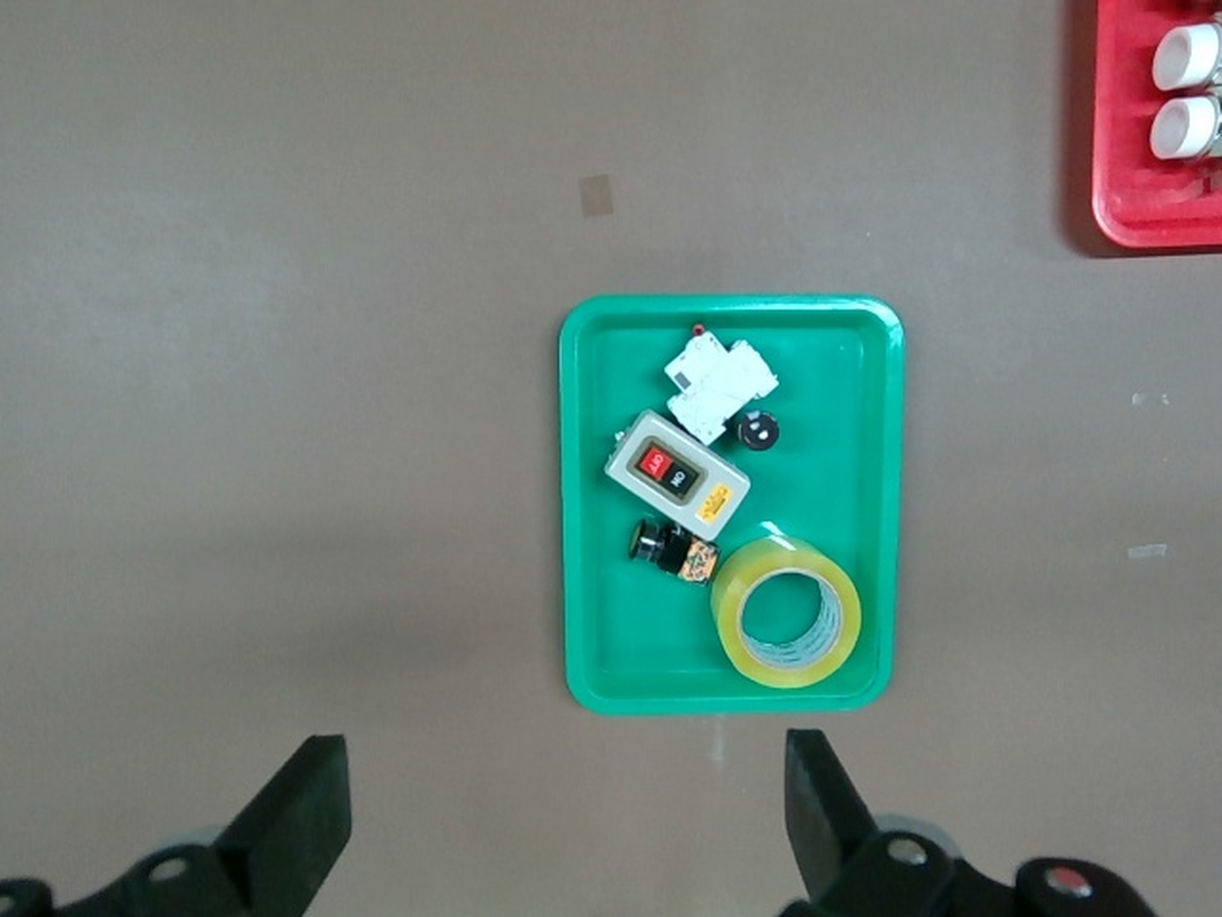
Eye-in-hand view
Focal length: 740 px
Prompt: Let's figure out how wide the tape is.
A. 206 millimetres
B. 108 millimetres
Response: B

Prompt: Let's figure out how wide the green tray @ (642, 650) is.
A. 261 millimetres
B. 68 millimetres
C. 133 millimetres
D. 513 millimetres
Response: A

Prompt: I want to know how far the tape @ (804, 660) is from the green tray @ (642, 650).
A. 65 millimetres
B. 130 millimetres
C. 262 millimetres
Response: B

